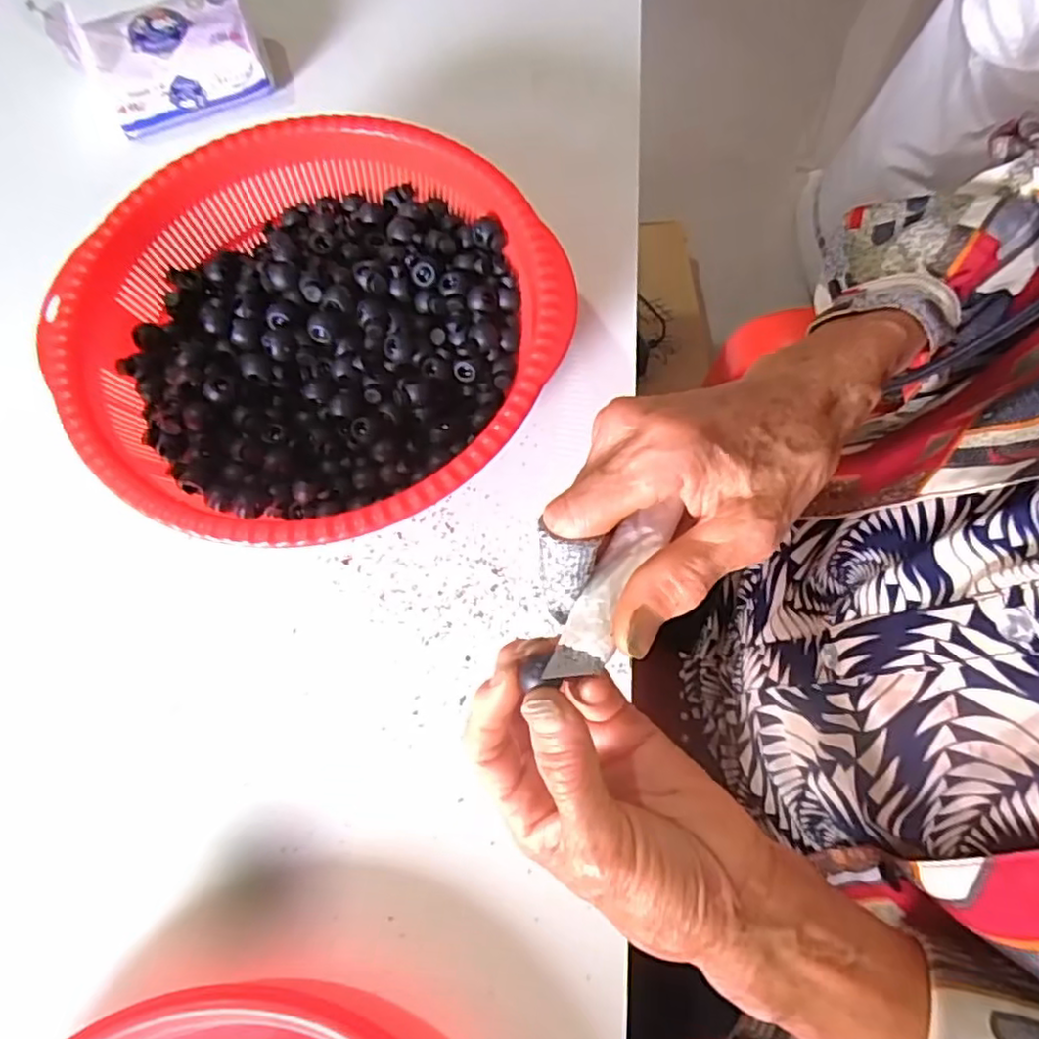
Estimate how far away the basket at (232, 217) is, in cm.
34.8
